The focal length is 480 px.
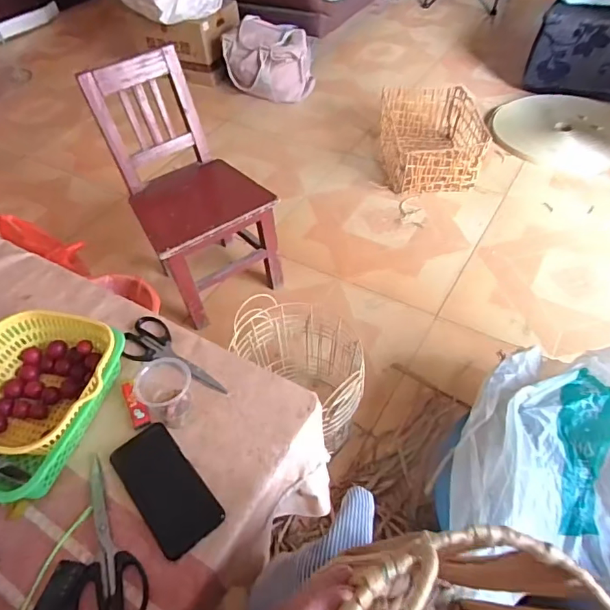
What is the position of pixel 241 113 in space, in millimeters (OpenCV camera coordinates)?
(-266, -806, 2028)

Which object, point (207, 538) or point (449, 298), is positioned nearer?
point (207, 538)

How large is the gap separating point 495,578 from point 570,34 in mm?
2435

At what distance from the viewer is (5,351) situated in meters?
0.68

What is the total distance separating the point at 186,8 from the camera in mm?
2033

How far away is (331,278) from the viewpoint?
4.418 ft

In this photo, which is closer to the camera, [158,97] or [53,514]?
[53,514]

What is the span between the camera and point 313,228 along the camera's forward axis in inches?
60.70

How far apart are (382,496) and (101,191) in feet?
4.49

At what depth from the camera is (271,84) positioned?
6.623 ft

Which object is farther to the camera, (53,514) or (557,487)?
(557,487)

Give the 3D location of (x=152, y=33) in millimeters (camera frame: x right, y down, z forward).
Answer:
(-669, -1195, 2122)

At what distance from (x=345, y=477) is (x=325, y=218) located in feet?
2.79

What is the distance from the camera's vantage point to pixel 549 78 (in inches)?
87.57

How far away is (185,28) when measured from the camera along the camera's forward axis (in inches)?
81.89

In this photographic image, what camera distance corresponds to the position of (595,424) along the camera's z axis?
82.6cm

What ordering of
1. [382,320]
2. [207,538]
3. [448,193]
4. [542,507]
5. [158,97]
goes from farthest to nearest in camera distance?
[448,193] → [382,320] → [158,97] → [542,507] → [207,538]

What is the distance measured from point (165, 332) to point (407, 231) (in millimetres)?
955

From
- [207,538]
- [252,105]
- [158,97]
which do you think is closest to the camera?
[207,538]

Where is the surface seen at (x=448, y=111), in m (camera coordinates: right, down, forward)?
(0.514, -0.695, 1.731)

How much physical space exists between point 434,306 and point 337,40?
1712 millimetres

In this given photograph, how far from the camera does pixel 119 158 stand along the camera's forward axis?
47.27 inches

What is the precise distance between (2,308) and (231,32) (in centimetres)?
170.6
